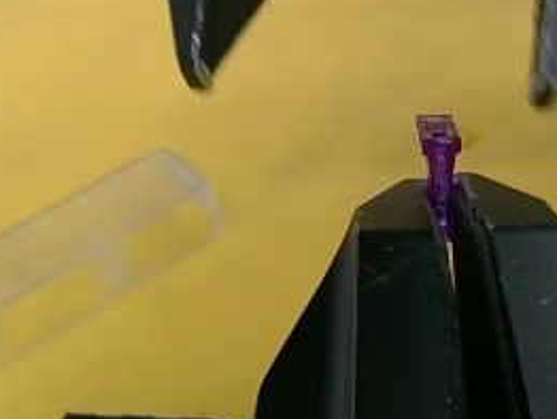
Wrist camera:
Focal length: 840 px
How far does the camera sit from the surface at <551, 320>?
6.8 cm

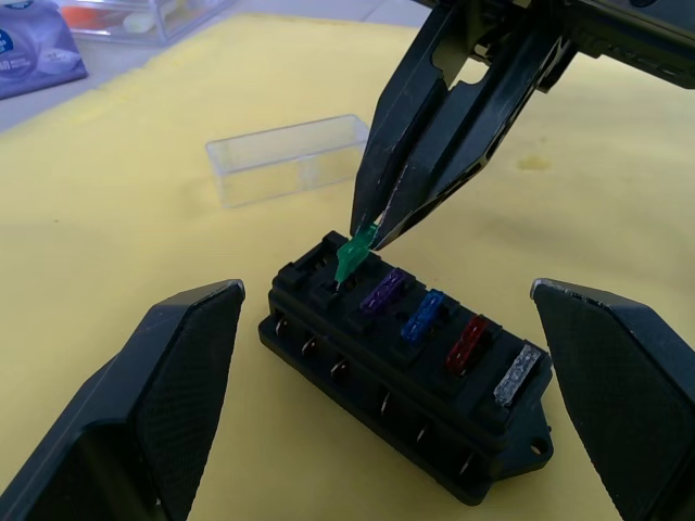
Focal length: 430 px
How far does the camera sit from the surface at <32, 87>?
37.3 cm

